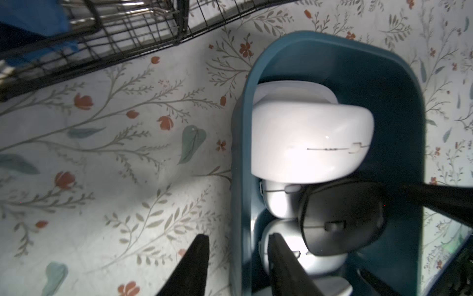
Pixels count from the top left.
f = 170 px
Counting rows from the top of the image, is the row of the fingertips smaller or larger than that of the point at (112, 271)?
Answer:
smaller
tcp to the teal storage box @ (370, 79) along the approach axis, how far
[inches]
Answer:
around 3.5 inches
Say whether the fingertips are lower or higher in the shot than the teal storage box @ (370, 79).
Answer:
lower
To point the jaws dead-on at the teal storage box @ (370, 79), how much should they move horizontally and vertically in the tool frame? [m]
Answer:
right: 0.115 metres, up: 0.073 metres
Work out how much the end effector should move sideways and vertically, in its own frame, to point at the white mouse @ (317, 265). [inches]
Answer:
right: 3.0 inches, down: 2.9 inches
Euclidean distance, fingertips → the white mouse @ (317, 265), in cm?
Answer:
around 11.1 centimetres
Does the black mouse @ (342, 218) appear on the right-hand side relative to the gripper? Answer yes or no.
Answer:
yes
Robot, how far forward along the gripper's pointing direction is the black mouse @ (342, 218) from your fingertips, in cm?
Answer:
around 3.0 centimetres
